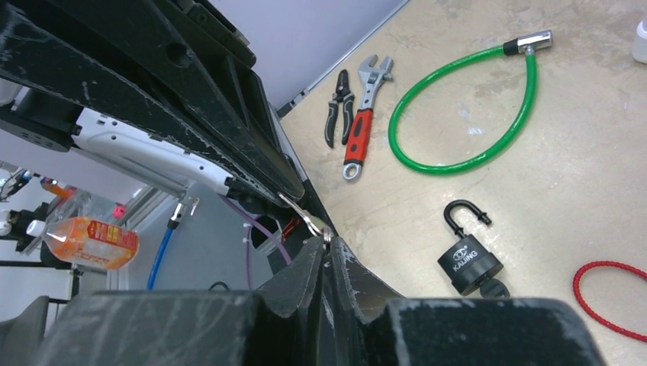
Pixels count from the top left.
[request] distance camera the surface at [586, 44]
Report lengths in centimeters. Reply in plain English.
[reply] The camera sees the surface at [586, 44] at a depth of 42.5 cm.
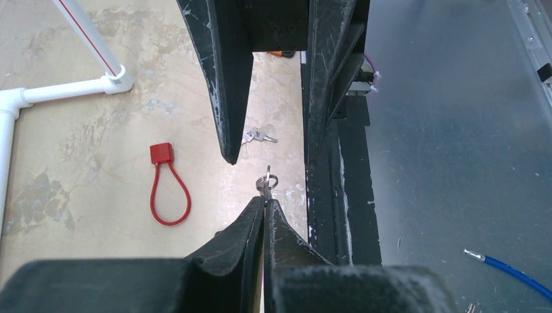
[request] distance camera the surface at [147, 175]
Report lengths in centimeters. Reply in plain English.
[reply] The camera sees the surface at [147, 175] at a depth of 48.7 cm.
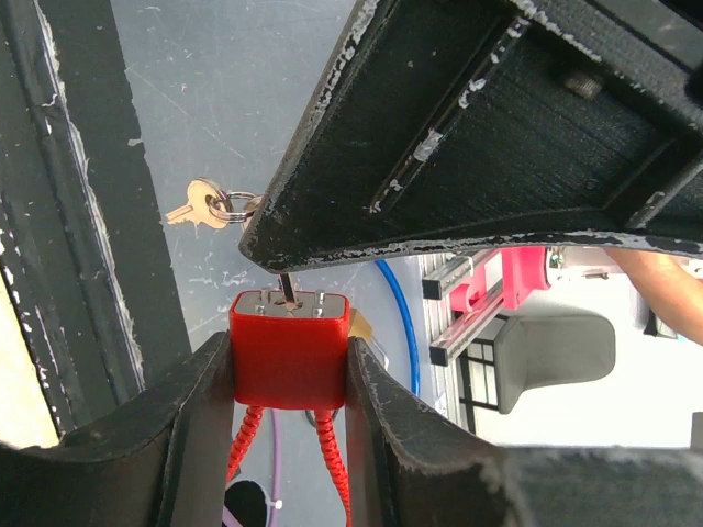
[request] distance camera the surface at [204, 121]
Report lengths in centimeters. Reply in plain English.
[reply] The camera sees the surface at [204, 121] at a depth of 38.0 cm.
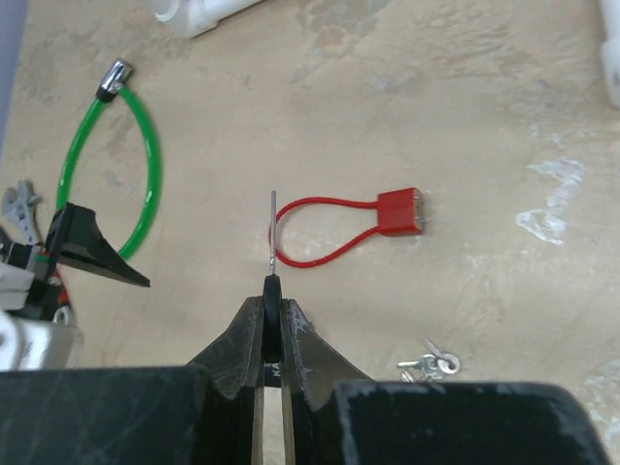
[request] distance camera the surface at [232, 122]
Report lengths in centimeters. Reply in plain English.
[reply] The camera sees the surface at [232, 122] at a depth of 43.4 cm.
